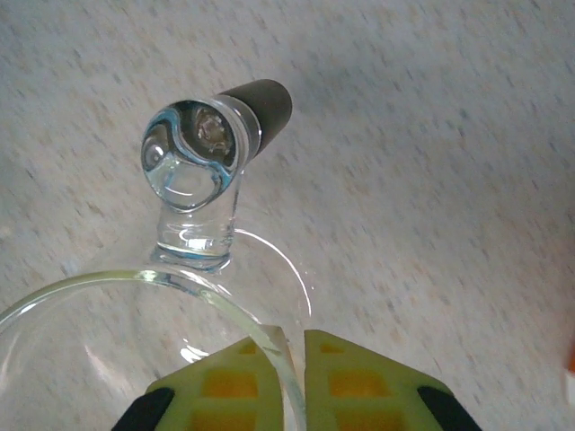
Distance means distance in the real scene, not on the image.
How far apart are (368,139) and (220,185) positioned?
0.110m

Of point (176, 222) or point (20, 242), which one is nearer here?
point (176, 222)

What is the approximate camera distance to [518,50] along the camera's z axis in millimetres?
182

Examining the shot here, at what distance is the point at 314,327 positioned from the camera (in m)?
0.179

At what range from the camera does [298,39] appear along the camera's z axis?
0.605 ft

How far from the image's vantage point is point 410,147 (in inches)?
7.14

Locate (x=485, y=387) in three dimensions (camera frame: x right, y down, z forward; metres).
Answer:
(0.100, 0.085, 0.176)

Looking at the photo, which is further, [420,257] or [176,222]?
[420,257]

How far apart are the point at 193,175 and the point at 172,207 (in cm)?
1.1

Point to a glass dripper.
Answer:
[193,180]

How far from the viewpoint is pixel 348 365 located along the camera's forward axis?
0.071 meters

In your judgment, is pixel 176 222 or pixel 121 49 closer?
pixel 176 222

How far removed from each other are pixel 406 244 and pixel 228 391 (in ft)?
0.434

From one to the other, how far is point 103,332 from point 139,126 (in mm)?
110

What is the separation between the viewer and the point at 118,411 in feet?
0.593

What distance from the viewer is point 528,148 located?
0.180m

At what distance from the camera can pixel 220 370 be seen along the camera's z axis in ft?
0.232

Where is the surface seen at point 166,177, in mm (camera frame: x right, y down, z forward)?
(-33, -11, 94)
